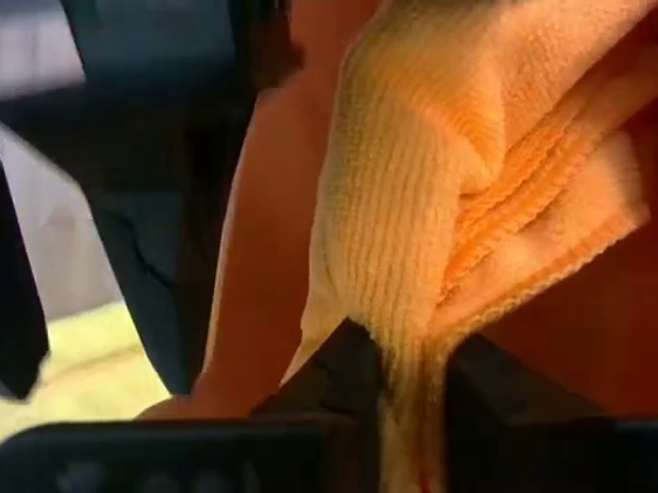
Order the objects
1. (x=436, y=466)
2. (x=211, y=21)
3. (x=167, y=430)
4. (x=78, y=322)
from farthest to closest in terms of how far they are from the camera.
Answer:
(x=78, y=322) > (x=436, y=466) > (x=211, y=21) > (x=167, y=430)

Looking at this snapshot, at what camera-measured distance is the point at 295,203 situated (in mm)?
142

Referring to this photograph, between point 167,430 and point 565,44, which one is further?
point 565,44

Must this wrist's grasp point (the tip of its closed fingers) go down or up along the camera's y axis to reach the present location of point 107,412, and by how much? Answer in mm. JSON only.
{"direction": "down", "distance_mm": 77}

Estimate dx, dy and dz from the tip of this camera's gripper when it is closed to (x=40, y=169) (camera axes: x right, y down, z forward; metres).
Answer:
(-0.224, -0.074, 0.224)

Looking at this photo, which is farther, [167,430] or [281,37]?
[281,37]

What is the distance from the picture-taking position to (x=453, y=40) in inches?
3.30

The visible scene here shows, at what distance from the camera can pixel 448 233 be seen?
83 mm

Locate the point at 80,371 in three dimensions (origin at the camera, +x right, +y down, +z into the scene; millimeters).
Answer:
(-149, 75, 278)

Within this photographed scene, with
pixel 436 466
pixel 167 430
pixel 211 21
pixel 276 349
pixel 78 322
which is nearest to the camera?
pixel 167 430

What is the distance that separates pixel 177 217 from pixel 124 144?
0.54 inches

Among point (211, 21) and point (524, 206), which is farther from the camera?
point (524, 206)

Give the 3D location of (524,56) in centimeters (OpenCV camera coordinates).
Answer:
(3.9, -3.8, 8.6)

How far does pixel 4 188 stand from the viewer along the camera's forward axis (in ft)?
0.358

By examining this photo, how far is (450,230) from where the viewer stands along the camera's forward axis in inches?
3.27

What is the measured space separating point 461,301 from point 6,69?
42.7 centimetres

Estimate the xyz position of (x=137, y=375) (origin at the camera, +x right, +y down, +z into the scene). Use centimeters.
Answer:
(-10.4, 7.1, 25.1)

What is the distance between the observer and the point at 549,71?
0.088m

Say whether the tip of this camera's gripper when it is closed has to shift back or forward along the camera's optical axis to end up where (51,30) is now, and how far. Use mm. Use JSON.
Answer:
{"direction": "forward", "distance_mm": 231}

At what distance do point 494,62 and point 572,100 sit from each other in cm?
2.8

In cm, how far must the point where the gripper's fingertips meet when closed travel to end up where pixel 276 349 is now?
5.0

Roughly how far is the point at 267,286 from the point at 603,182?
9.8 cm

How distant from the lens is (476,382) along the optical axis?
0.219 feet

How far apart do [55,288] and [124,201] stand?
0.284m

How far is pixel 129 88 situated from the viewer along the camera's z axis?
60 mm

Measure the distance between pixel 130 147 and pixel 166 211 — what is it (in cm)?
1.2

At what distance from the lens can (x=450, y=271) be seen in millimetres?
89
